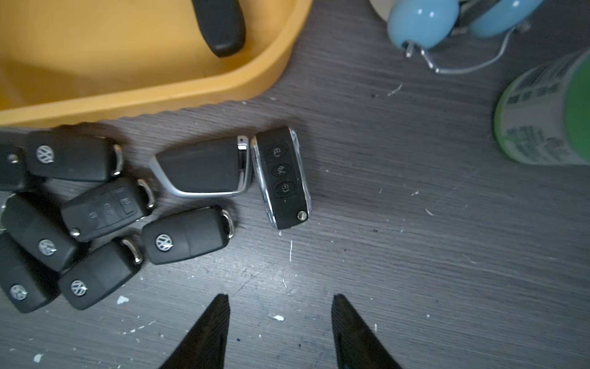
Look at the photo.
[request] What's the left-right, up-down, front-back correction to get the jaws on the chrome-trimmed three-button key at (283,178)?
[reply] Shift 0.004 meters left, 0.027 meters up and 0.068 meters forward.
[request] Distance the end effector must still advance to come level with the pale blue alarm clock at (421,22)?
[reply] 0.071 meters along the approach axis.
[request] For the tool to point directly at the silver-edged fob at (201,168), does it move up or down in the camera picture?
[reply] Up from the camera's view.
